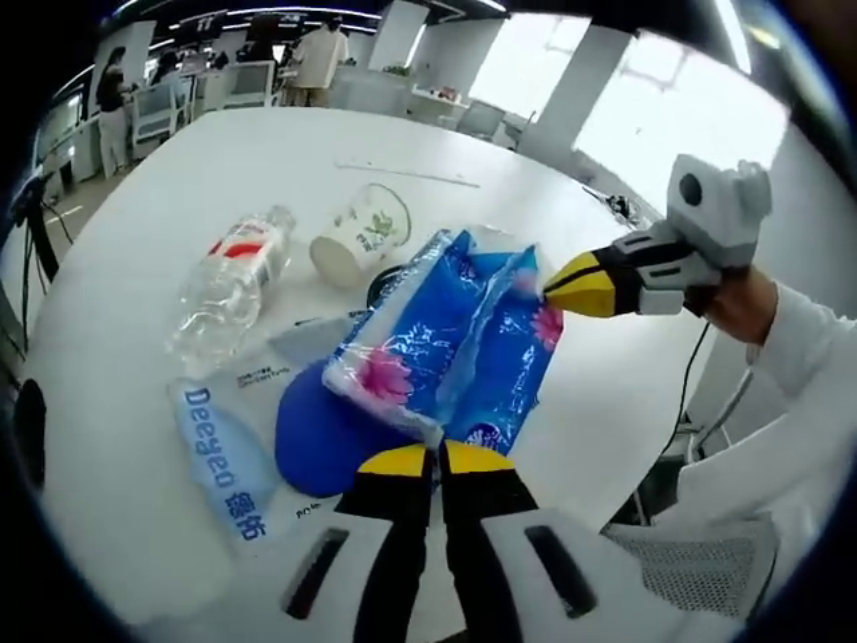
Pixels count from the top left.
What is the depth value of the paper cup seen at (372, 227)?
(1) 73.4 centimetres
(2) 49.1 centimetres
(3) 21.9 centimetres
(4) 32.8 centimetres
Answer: 3
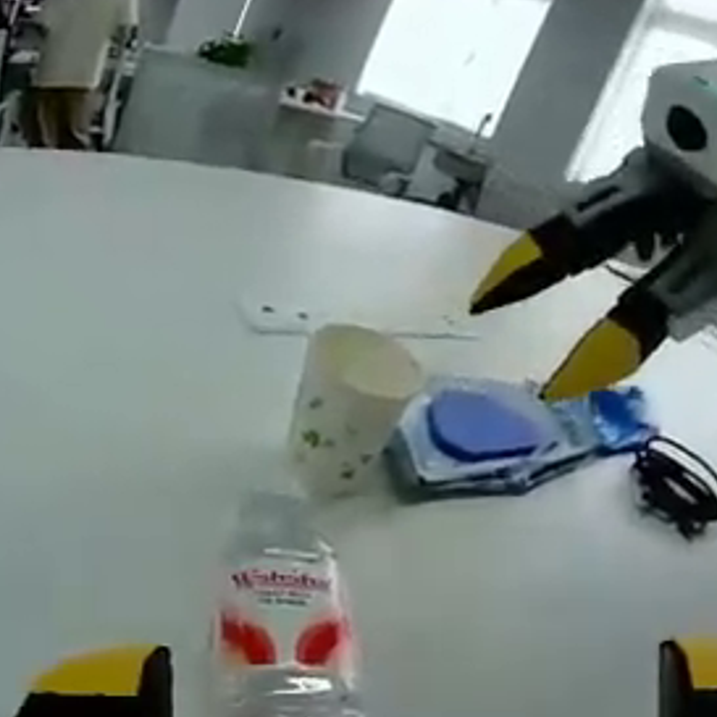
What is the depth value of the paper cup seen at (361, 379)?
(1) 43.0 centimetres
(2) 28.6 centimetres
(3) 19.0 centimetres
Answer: 2
